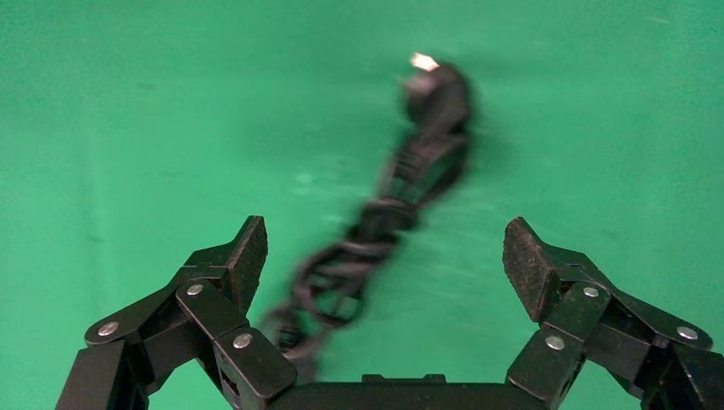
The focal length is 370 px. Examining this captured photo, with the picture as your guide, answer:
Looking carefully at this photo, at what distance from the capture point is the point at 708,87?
0.671 feet

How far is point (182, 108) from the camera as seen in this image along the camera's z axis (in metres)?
0.229

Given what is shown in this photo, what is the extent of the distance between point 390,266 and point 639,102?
17.2cm

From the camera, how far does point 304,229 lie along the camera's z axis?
0.236m

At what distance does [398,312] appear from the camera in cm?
24.1

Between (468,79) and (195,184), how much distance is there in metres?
0.179

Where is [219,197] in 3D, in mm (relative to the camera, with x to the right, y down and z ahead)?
(-91, -7, 237)

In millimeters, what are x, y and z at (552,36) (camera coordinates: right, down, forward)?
(106, -97, 206)

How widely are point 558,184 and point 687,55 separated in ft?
0.311

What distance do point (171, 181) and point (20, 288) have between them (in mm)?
142

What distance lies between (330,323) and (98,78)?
0.212 meters

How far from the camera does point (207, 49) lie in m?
0.222

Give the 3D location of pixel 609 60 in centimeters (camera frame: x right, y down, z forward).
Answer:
(13.8, -8.4, 20.6)

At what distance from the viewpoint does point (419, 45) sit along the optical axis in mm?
212

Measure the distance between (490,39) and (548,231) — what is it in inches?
4.65

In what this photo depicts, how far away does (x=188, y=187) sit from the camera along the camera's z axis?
238 millimetres

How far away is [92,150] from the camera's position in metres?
0.239

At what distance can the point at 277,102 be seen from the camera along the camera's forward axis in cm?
22.4
